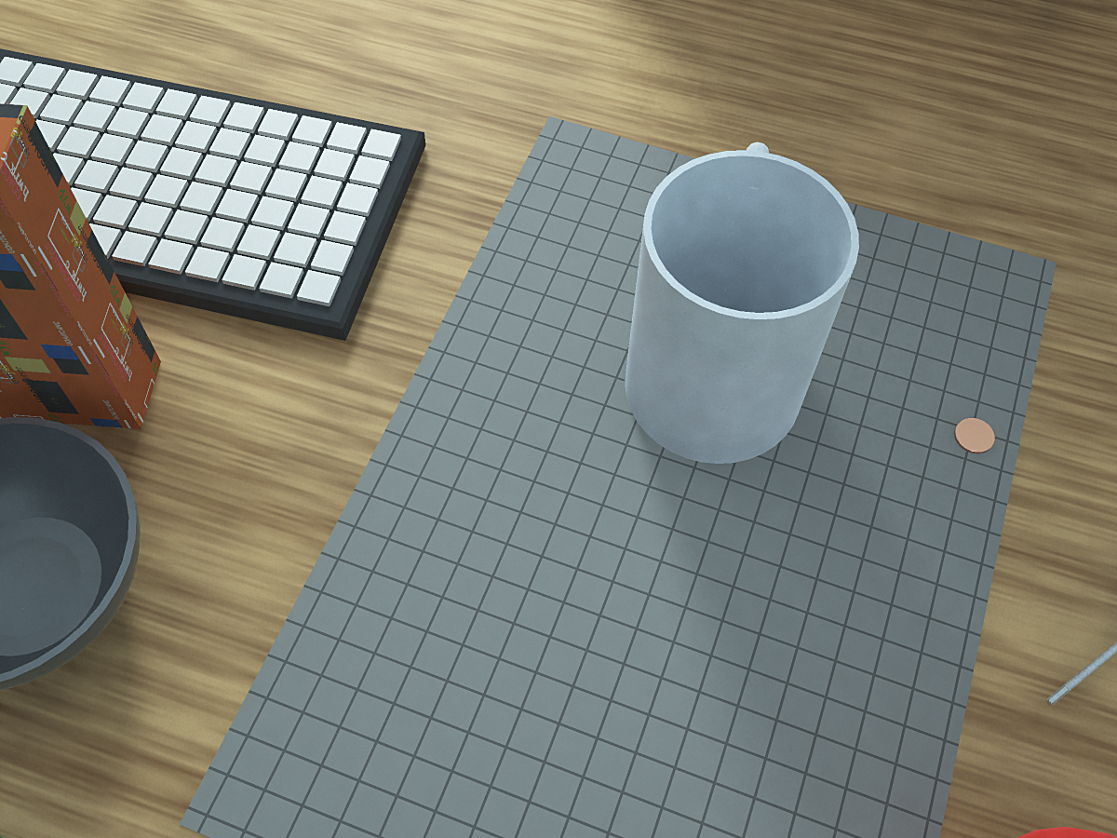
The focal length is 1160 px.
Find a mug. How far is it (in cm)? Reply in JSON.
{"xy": [743, 262], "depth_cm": 52.7}
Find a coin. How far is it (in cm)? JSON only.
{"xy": [974, 436], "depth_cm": 53.5}
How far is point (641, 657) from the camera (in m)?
0.482
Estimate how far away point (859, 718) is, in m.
0.471
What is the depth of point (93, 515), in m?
0.500
